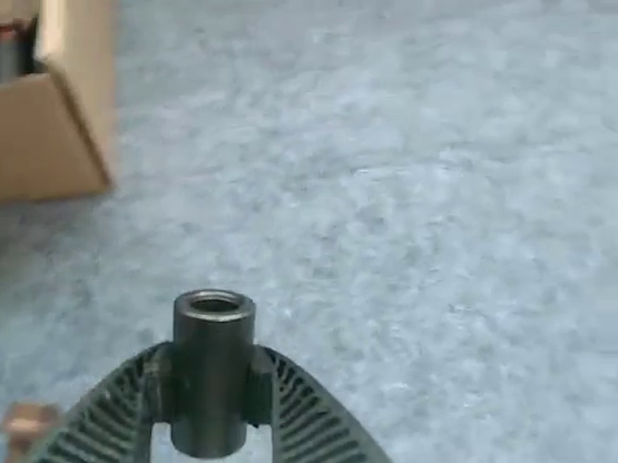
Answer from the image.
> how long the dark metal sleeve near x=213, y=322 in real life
I make the dark metal sleeve near x=213, y=322 about 0.038 meters.
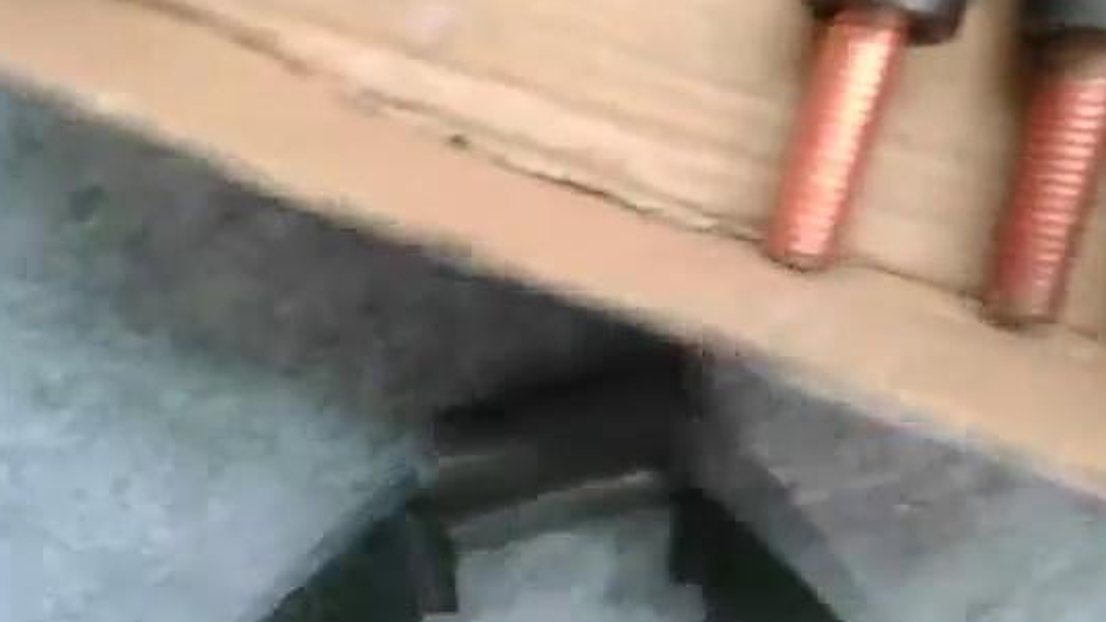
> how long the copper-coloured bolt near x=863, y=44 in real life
I make the copper-coloured bolt near x=863, y=44 about 0.031 meters.
